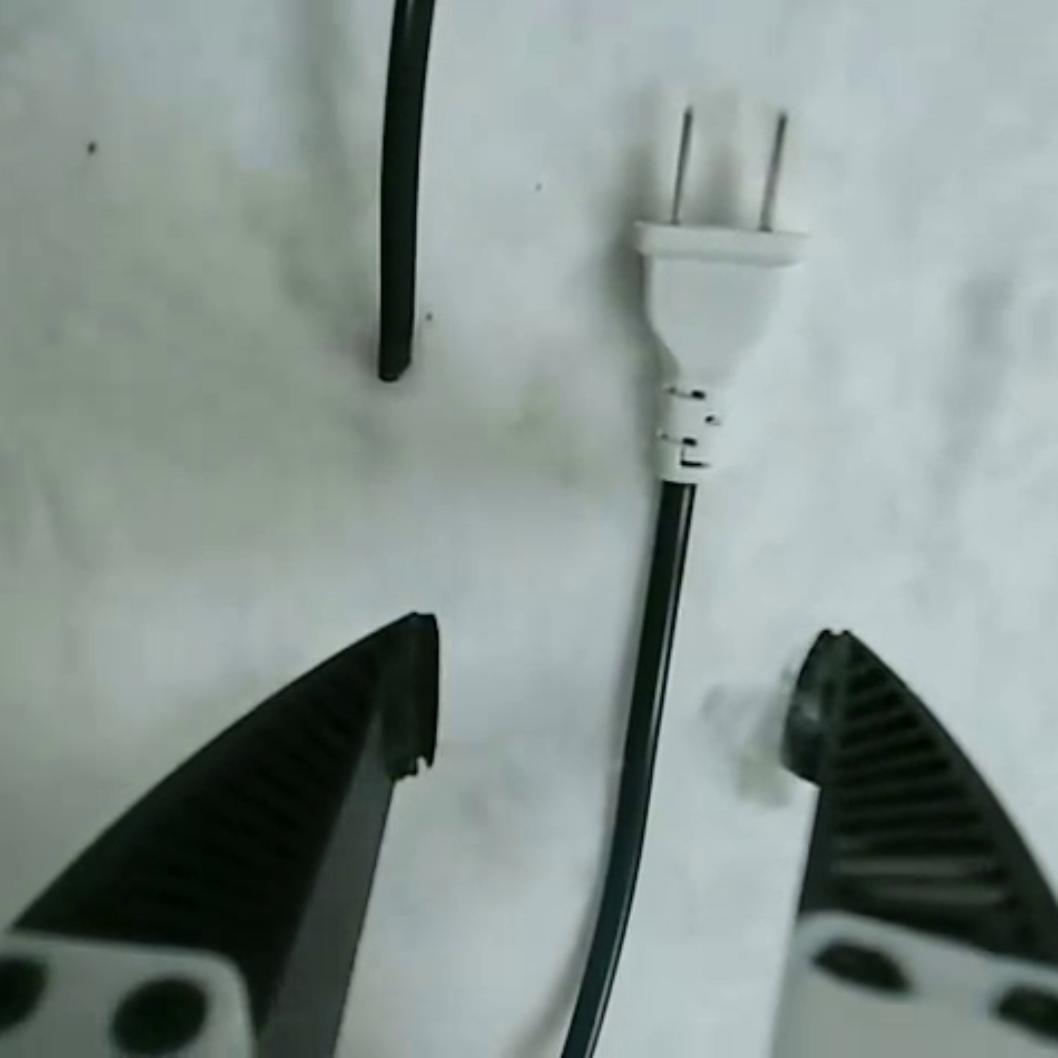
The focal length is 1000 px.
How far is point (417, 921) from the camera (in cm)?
17.7
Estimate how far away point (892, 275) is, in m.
0.152
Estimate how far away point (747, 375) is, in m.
0.157
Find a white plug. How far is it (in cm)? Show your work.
Location: (713, 277)
Opposite edges: (647, 265), (772, 317)
Size in the image = √((772 - 647)² + (317 - 265)²) = 135 px
Physical size ≈ 2.1 cm
Depth = focal length · physical size / size in the image = 1000 · 2.1 / 135 = 15.6 cm
